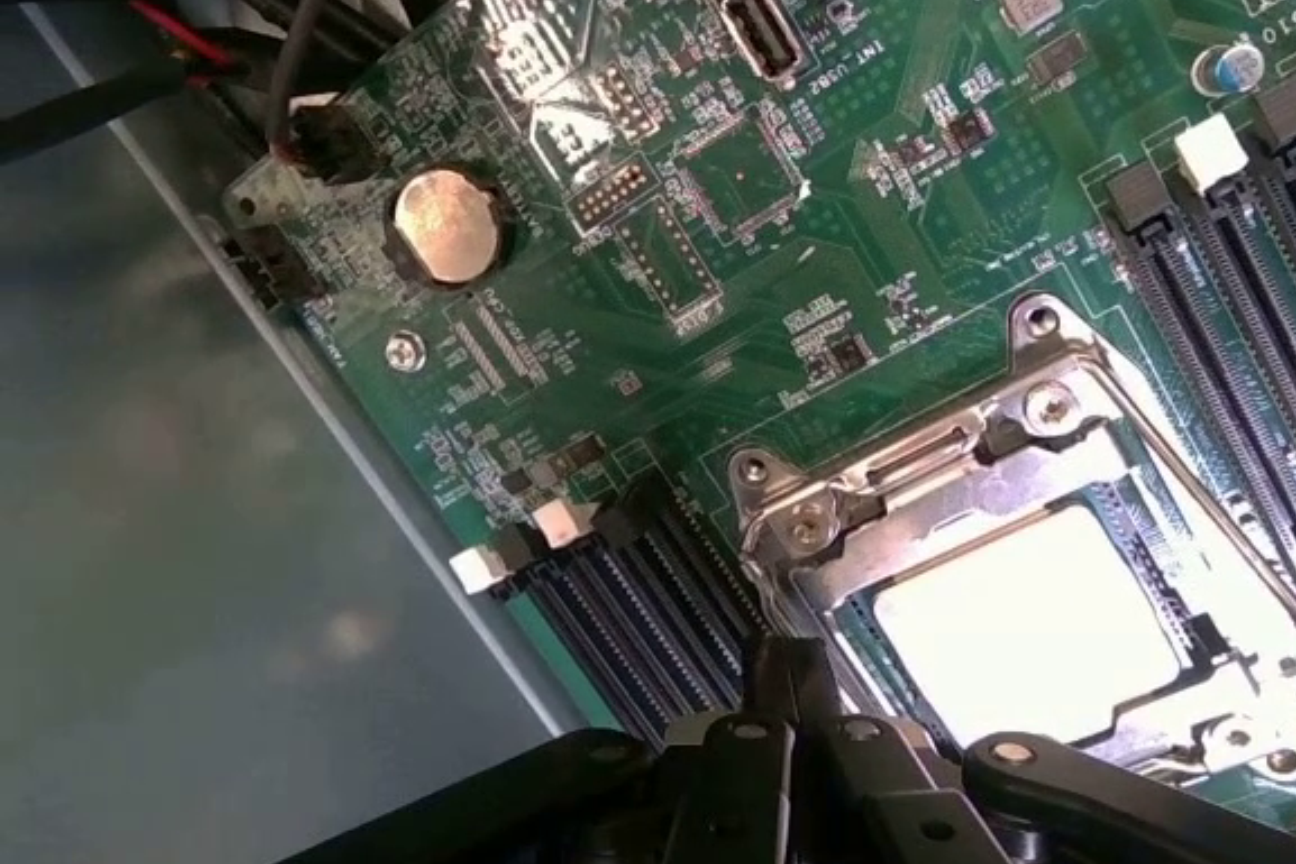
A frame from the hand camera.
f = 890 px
is the cpu thinner than 0.7 in across
no

What's the distance between the green motherboard at (899, 113) and the coin battery at (443, 225)?
Looks like 3.2 in.

How far back from the lens is the green motherboard?
That's 5.5 in.

Depth estimate for the coin battery, please.
Roughly 6.1 in.

